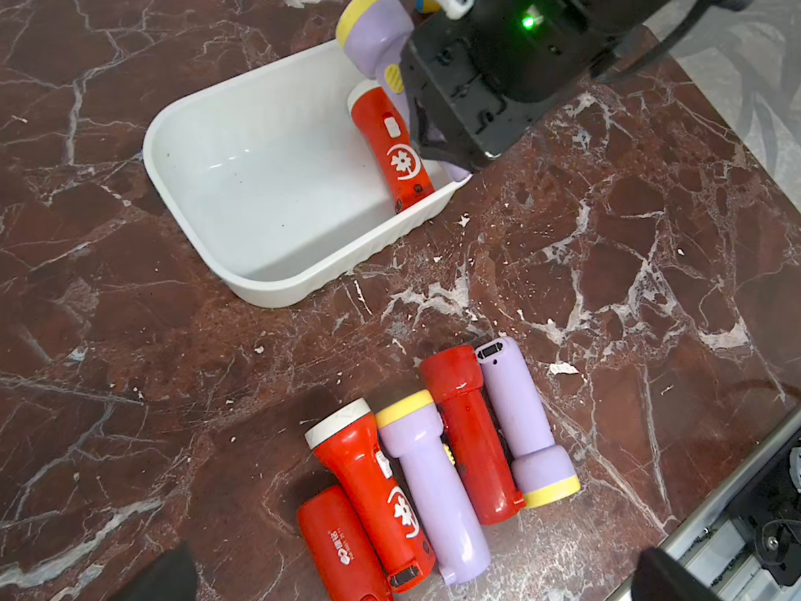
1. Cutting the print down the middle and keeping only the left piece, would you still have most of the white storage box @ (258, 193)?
yes
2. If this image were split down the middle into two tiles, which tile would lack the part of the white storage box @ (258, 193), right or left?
right
